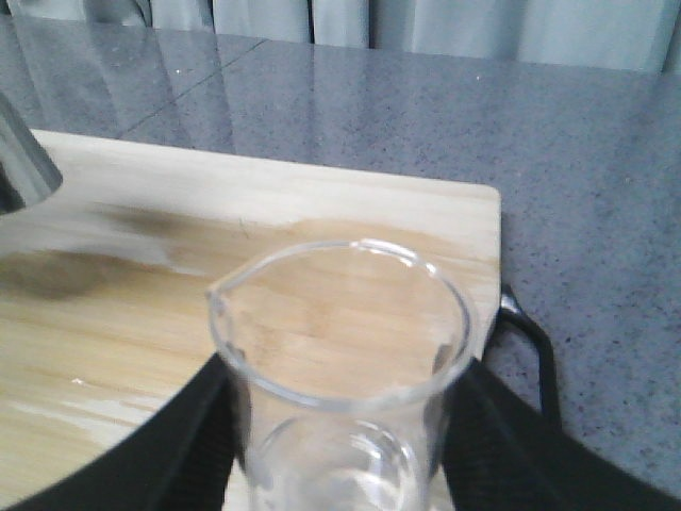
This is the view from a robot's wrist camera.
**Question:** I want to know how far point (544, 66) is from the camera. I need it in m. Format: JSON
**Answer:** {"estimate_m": 0.521}

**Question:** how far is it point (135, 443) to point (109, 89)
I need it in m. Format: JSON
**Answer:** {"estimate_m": 0.451}

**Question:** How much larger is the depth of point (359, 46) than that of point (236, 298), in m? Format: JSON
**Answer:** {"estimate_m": 0.465}

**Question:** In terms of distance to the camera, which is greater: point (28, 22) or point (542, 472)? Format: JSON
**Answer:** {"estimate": "point (28, 22)"}

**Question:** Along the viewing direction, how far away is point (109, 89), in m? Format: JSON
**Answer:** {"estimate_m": 0.461}

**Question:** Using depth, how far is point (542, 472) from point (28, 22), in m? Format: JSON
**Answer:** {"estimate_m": 0.774}

